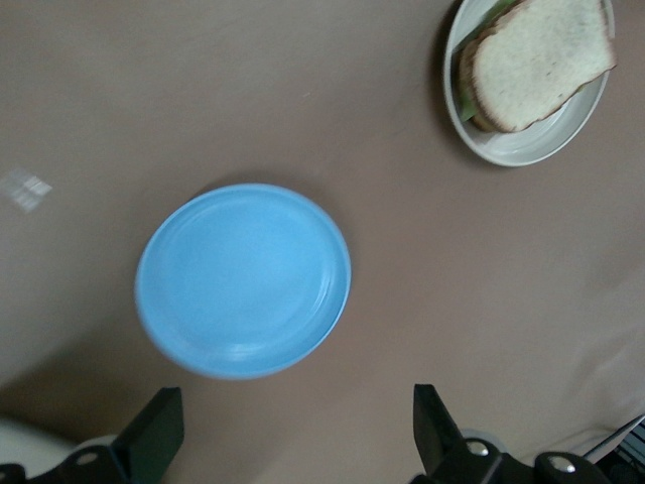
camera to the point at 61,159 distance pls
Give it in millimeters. Roughly 317 mm from the viewpoint.
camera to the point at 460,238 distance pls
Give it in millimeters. Roughly 458 mm from the viewpoint.
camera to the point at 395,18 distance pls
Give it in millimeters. Roughly 361 mm from the viewpoint.
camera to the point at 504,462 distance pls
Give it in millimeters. Roughly 99 mm from the viewpoint.
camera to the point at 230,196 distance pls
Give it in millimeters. Roughly 350 mm from the viewpoint.
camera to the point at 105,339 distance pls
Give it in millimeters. Roughly 374 mm from the viewpoint.
